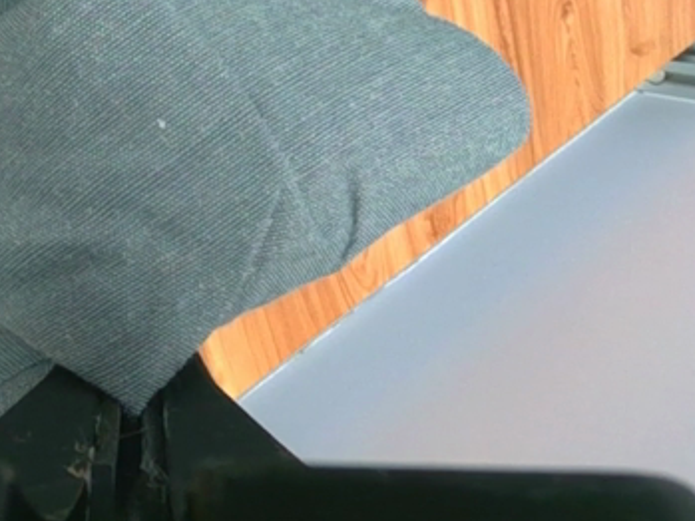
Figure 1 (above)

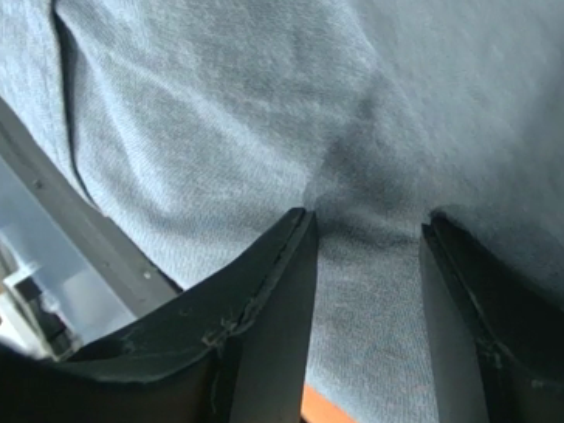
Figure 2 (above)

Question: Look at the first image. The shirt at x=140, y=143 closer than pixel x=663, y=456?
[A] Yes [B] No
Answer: A

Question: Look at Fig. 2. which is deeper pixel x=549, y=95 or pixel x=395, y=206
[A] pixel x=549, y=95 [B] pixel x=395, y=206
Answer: B

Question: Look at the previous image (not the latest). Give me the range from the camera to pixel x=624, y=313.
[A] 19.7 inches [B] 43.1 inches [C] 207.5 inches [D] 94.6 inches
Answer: A

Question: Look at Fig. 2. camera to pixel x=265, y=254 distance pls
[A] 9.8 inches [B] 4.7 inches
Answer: B

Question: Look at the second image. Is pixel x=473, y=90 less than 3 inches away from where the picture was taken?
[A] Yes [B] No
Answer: B

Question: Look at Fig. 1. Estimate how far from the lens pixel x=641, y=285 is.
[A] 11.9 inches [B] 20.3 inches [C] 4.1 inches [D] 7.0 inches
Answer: B

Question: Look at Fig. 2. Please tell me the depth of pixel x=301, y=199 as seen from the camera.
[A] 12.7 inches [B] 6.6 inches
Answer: B

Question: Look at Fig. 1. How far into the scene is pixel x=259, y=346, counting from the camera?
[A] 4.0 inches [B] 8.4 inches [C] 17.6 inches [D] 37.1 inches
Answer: C

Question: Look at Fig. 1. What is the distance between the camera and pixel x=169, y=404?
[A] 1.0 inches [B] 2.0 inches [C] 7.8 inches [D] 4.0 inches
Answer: D

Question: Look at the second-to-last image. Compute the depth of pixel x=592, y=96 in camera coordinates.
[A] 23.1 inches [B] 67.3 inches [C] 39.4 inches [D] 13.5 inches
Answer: A

